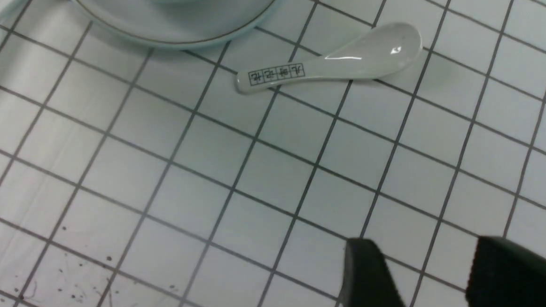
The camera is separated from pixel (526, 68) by 34.0 centimetres.
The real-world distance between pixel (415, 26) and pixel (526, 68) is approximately 9.4 centimetres.
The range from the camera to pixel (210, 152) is 30.3 centimetres.
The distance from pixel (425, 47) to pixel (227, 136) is 17.0 centimetres.
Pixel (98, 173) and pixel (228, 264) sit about 10.9 centimetres from each other.
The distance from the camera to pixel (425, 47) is 33.6 centimetres.
